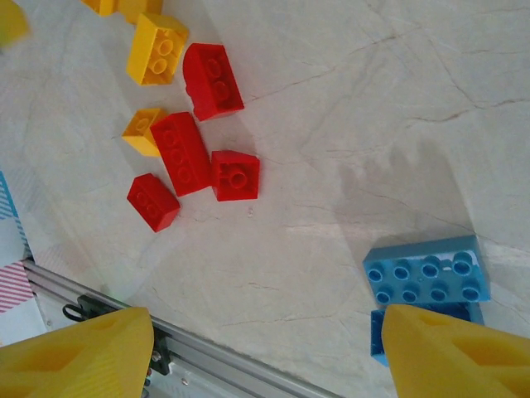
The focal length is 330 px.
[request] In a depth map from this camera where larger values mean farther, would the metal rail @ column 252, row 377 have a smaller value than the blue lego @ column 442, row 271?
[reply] No
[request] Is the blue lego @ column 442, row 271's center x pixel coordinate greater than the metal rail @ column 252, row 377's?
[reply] Yes
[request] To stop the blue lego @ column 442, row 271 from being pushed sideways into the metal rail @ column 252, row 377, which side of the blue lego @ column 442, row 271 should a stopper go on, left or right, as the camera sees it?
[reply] Left
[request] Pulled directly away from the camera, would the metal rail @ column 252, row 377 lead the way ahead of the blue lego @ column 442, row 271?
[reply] Yes
